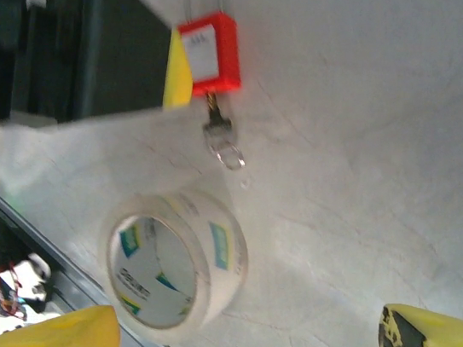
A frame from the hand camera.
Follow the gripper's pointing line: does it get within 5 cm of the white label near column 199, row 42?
no
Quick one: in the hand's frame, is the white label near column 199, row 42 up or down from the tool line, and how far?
0.067 m up
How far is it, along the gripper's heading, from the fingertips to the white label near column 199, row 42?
about 0.170 m
